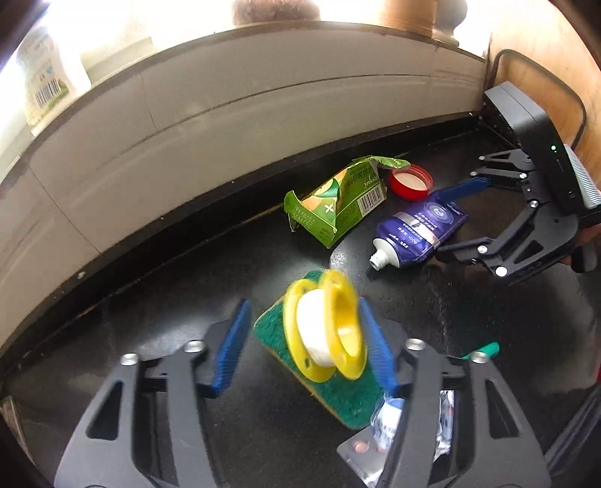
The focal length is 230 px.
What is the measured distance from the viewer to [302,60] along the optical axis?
14.6 cm

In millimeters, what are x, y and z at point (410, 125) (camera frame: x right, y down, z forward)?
(149, -160, 261)

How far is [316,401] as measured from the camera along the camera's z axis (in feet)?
0.429

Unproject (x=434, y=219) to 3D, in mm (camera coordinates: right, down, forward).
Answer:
(126, -22, 193)

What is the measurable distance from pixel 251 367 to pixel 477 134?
55.8cm

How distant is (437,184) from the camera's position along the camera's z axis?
0.248 m

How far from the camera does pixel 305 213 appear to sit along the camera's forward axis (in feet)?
0.589

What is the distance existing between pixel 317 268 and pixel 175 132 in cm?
15.8

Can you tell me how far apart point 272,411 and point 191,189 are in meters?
0.188

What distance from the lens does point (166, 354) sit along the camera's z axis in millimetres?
149

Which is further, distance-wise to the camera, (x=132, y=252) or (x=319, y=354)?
(x=132, y=252)

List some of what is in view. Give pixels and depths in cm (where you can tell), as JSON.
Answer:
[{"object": "yellow plastic tape spool", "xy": [324, 330], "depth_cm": 9.7}, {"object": "green-and-yellow scrub sponge", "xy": [331, 393], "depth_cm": 11.1}, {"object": "blister pack", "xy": [360, 448]}]

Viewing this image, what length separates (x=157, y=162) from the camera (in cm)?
14.7

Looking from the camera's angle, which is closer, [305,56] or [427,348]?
[427,348]

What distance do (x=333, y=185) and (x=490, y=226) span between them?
20.3cm

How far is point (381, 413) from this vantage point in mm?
94

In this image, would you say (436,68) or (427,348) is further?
(436,68)

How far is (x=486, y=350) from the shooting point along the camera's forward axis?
124 mm
